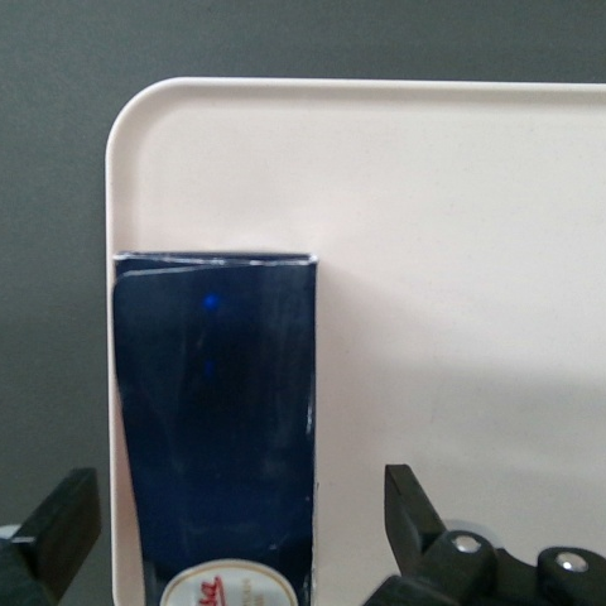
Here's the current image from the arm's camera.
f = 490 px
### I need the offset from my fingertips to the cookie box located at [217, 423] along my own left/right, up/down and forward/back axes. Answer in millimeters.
left by 7 mm / up by 14 mm / forward by 4 mm

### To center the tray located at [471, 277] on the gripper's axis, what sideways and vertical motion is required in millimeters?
right by 99 mm / up by 57 mm

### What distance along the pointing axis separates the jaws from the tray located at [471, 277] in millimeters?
59 mm

